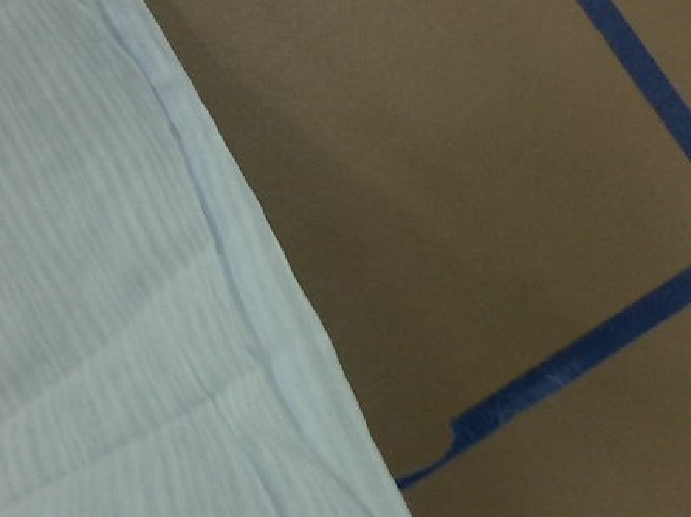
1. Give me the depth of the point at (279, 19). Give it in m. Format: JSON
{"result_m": 0.249}
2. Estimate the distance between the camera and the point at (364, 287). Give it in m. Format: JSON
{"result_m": 0.235}
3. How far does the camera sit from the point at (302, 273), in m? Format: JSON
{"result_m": 0.237}
